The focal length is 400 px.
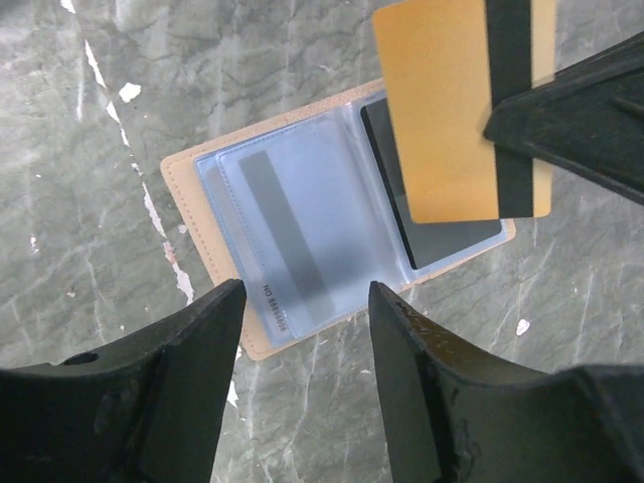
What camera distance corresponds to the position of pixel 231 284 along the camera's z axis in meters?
0.14

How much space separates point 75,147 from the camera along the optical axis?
159 mm

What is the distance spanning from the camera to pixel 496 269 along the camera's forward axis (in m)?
0.23

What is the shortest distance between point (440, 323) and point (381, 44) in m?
0.15

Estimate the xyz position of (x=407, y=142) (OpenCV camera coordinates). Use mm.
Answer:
(33, -39, 150)

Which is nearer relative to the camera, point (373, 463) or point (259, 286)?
point (259, 286)

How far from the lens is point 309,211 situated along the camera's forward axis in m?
0.19

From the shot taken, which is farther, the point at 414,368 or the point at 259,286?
the point at 259,286

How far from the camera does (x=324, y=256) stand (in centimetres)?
19.3

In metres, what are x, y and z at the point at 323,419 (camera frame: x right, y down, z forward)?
(0.001, 0.094, 0.211)

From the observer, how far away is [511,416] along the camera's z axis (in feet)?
0.15

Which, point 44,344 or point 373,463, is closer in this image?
point 44,344

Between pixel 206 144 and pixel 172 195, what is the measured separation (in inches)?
1.06

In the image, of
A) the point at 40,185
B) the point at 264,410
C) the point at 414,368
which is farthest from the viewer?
the point at 264,410

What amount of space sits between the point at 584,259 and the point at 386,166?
149 millimetres

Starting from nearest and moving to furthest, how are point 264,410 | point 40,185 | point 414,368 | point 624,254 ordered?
point 414,368 < point 40,185 < point 264,410 < point 624,254

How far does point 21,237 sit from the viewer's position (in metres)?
0.16

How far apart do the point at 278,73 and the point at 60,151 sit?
96 mm

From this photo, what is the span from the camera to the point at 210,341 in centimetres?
10.9

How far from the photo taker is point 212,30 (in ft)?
0.54

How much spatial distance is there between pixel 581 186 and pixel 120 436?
0.856 feet

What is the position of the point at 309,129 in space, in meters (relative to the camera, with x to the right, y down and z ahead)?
(-0.005, -0.053, 0.183)

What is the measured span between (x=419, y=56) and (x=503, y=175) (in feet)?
0.17
